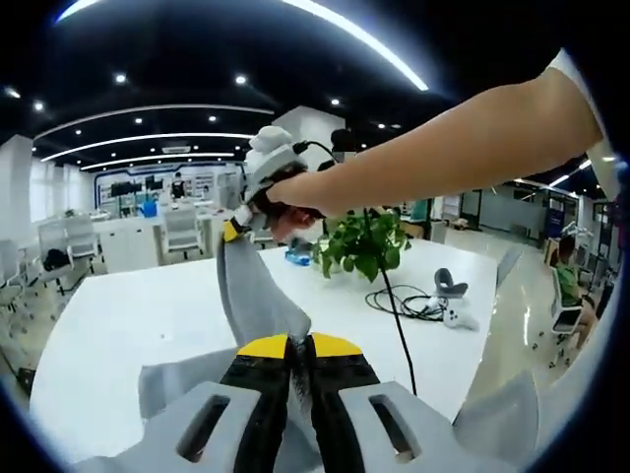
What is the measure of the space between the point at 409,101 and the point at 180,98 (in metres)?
4.06

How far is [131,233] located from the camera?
1921mm

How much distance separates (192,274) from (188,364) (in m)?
0.56

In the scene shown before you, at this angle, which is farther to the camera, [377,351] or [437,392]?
[377,351]

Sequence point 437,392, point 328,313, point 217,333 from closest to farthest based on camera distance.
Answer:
point 437,392
point 217,333
point 328,313

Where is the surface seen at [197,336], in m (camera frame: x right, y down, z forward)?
(-0.303, 0.260, 0.466)

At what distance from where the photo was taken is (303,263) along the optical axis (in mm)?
1044

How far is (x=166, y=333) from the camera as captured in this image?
0.45 meters

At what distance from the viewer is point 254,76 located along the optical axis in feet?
7.79

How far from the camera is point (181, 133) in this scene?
3964 mm

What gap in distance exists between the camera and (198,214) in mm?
2771

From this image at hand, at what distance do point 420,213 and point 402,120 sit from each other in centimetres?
304.1

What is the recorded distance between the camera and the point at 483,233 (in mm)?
4557

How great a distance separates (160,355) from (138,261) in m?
2.46

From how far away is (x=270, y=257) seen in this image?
1132mm

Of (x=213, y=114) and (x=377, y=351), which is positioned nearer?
(x=377, y=351)

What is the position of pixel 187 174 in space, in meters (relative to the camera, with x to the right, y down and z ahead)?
(-3.532, -1.902, 5.134)
